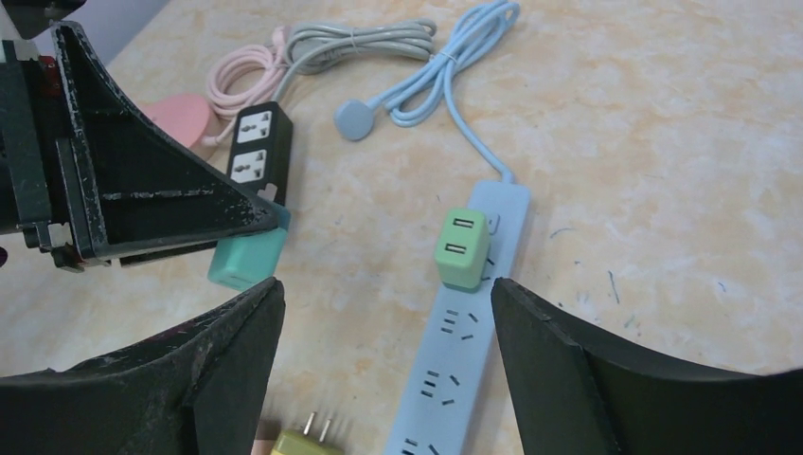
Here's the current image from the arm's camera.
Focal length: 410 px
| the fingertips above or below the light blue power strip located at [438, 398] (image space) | Above. |
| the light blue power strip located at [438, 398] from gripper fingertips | 13.6 cm. |
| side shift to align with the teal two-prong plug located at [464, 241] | Right: 4.2 cm. |
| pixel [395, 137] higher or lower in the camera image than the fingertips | Higher. |
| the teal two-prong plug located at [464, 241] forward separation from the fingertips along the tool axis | 7.5 cm. |
